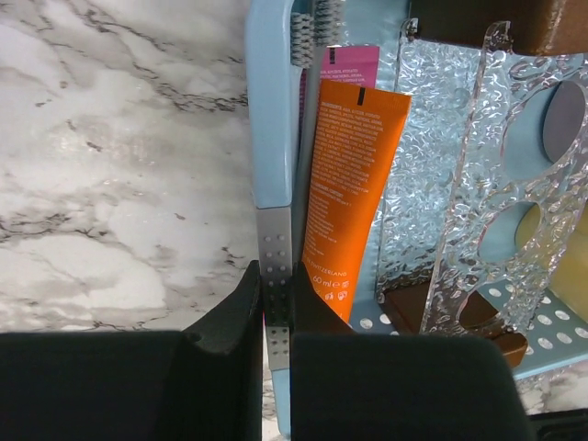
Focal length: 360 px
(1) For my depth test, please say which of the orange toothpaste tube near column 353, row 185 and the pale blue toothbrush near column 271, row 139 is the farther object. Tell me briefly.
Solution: The more distant is the orange toothpaste tube.
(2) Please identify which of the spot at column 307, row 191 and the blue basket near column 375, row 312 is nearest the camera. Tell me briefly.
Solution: The spot at column 307, row 191 is nearer.
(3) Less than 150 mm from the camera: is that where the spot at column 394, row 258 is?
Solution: No
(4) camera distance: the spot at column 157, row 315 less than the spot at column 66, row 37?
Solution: No
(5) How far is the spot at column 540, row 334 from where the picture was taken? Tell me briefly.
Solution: Around 229 mm.
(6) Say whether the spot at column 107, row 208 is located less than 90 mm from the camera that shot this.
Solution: No
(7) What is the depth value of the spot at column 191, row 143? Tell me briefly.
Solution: Roughly 180 mm from the viewpoint.
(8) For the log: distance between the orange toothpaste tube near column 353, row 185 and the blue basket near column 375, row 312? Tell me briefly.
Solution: approx 128 mm
